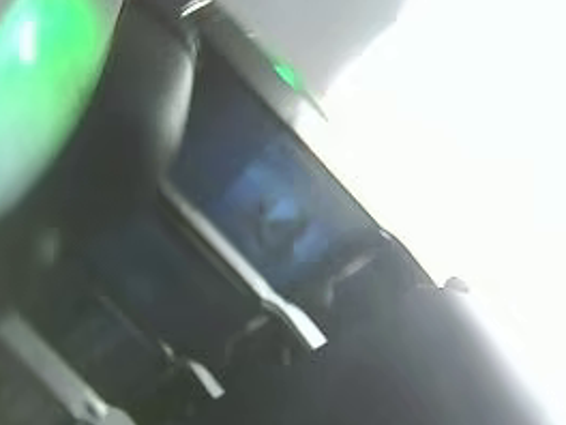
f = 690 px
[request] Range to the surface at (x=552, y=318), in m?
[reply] 0.618
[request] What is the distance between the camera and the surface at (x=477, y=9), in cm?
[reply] 47.2
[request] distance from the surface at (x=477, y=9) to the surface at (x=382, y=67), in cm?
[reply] 6.3
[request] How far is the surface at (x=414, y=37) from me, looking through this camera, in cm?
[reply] 47.8
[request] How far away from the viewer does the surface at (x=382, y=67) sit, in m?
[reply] 0.486
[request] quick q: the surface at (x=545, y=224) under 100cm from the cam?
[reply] yes
